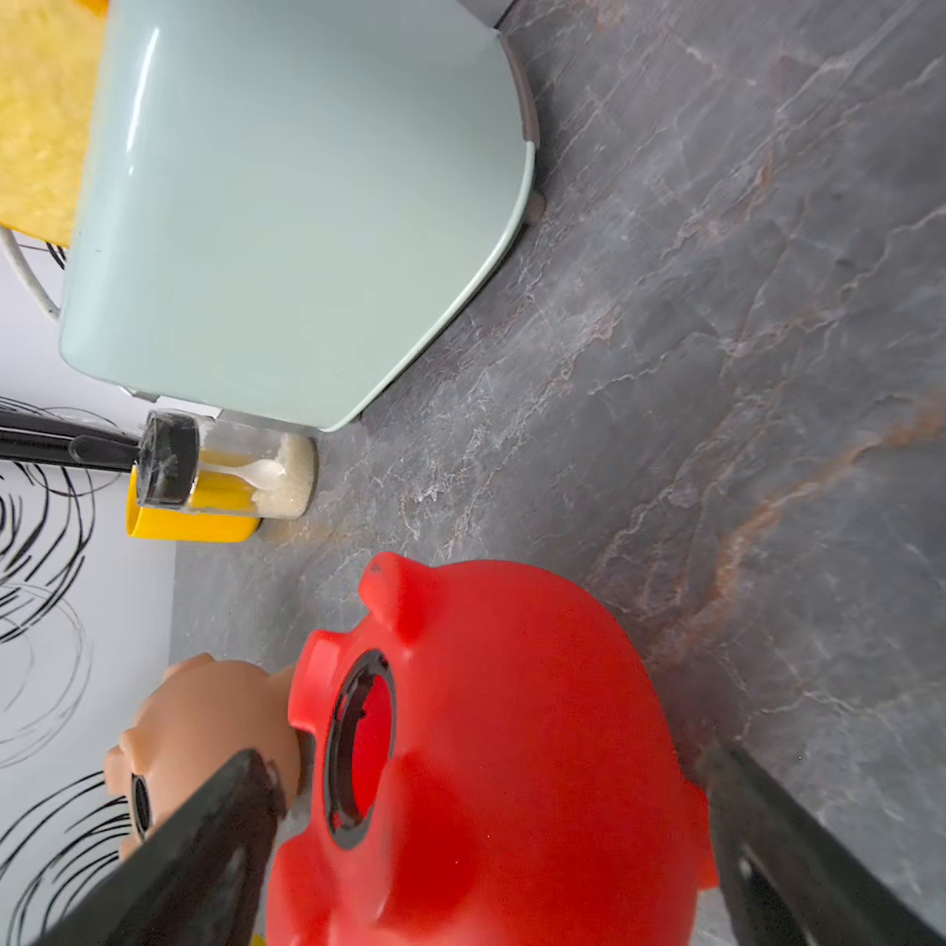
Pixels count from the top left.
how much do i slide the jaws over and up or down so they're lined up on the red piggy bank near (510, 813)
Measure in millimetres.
4 mm right, 16 mm down.
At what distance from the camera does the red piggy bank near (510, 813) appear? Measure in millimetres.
~106 mm.
